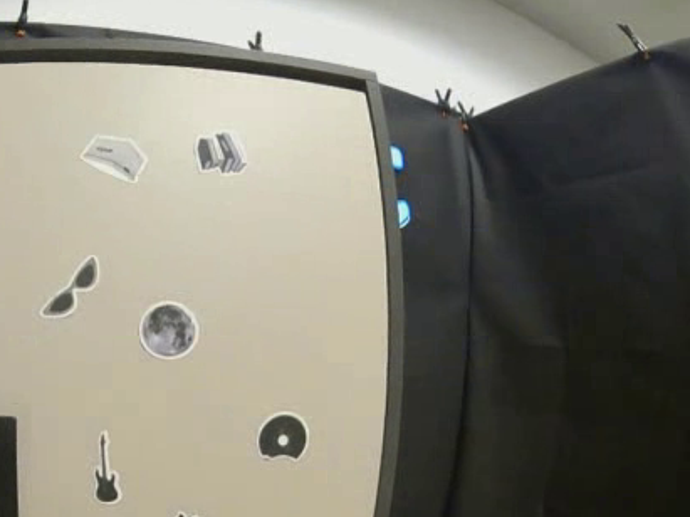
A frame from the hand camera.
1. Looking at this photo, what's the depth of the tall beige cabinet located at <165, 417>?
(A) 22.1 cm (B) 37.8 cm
B
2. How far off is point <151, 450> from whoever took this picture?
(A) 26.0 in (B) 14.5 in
B
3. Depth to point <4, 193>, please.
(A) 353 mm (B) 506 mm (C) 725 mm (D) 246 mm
A
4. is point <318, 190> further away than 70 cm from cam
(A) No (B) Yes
A
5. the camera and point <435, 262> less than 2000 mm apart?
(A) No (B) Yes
B
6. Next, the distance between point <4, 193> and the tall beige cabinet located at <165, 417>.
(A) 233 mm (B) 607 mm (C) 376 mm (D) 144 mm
A
